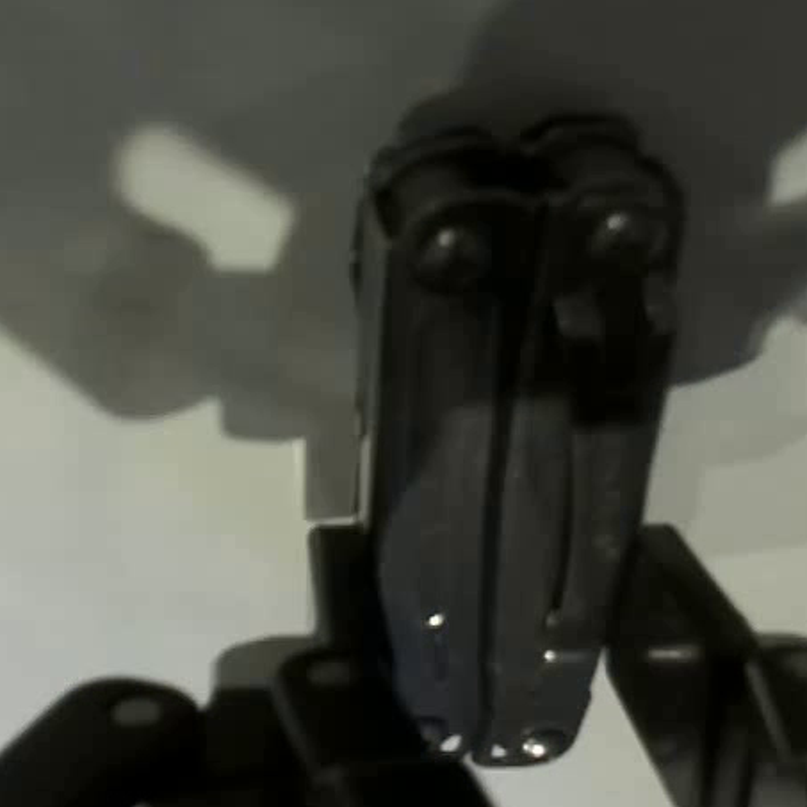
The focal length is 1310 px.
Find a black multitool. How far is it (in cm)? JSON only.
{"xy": [508, 410], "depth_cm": 13.8}
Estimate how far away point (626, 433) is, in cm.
14.0
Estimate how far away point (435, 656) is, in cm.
15.7
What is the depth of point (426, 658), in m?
0.16
